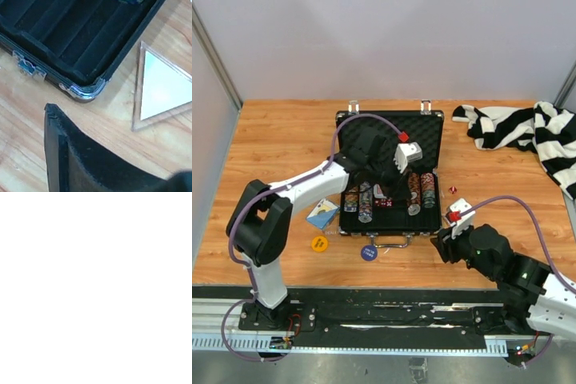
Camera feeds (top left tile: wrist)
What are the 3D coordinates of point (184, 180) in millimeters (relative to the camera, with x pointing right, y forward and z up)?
(8, 37, -8)

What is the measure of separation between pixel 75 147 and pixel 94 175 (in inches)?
0.81

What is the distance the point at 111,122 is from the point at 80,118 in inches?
0.93

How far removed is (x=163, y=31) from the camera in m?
0.30

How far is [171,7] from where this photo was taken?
0.31 metres

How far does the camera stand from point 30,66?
0.793 feet

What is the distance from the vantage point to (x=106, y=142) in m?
0.28

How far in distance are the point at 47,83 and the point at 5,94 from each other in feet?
0.11

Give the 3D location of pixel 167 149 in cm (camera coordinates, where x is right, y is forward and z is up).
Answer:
(5.0, 28.3, -3.9)

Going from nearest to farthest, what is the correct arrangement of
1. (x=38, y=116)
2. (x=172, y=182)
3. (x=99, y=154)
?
(x=172, y=182) → (x=99, y=154) → (x=38, y=116)

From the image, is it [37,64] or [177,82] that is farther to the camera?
[177,82]

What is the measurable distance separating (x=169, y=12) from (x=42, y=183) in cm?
17.2

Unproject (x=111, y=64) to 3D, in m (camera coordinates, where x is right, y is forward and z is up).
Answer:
(0.010, 0.261, 0.023)

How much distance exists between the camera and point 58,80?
243 mm

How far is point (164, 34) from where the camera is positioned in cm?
30.2

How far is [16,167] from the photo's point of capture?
25.9 cm

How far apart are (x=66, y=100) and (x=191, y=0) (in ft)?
0.45

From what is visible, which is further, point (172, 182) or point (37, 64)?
point (37, 64)

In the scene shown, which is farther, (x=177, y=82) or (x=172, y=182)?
(x=177, y=82)

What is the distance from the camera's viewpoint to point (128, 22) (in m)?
0.27

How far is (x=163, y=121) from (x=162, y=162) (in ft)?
0.10

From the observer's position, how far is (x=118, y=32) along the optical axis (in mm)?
277

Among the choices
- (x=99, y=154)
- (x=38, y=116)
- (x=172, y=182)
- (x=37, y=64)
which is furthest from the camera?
(x=38, y=116)
